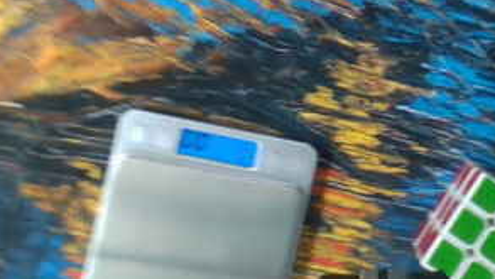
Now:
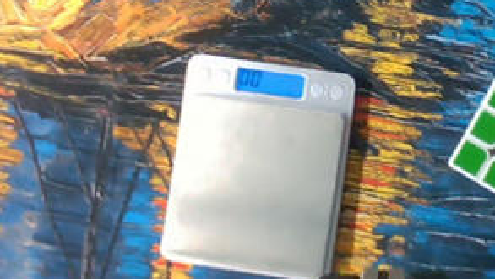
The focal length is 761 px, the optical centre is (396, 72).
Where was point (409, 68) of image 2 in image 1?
[375, 140]
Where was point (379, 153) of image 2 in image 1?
[333, 230]
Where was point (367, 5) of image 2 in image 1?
[334, 68]
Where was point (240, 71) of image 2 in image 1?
[185, 133]
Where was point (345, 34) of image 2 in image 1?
[307, 97]
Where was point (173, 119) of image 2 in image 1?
[96, 179]
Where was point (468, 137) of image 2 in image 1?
[447, 236]
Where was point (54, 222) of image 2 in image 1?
out of view
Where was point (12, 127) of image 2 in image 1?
out of view
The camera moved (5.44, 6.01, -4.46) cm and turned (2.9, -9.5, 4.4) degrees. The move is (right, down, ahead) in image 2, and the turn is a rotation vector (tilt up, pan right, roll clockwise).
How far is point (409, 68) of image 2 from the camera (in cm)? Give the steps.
Same point in image 1: (375, 140)
Lens distortion: small
With the camera's turn undone = (375, 140) rotated by (-2.9, 9.5, -4.4) degrees = (509, 176)
Shift in y = 176 - 68 = 108 px
Pixels from centre = 176 - 72 = 104 px
Depth = (focal length · move down - pixels from centre · move ahead) / shift = (761 · 6.01 - 104 · (-4.46)) / 108 = (4573.61 - (-463.84)) / 108 = 5037.45 / 108 = 46.6 cm
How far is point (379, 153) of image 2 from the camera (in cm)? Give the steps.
Same point in image 1: (333, 230)
Lens distortion: small
With the camera's turn undone = (333, 230) rotated by (-2.9, 9.5, -4.4) degrees = (473, 270)
Shift in y = 270 - 153 = 117 px
Pixels from centre = 270 - 72 = 198 px
Depth = (focal length · move down - pixels from centre · move ahead) / shift = (761 · 6.01 - 198 · (-4.46)) / 117 = (4573.61 - (-883.08)) / 117 = 5456.69 / 117 = 46.6 cm
